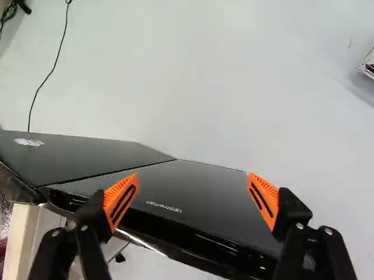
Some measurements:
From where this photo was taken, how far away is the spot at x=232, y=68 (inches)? 38
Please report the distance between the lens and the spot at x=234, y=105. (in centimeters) 95
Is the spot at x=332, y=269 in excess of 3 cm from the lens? Yes.
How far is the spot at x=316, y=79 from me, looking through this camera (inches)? 33
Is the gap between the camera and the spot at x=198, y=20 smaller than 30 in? No.
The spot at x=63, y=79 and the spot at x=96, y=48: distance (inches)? 19
